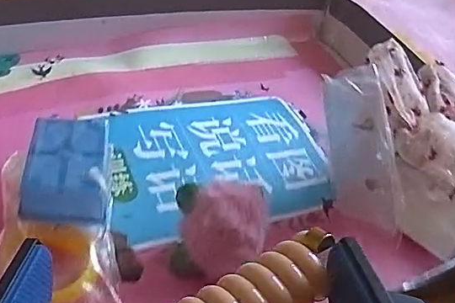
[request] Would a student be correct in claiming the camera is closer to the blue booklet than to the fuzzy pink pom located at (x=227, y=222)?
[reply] No
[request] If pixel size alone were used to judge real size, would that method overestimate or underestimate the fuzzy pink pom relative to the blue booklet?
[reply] Overestimate
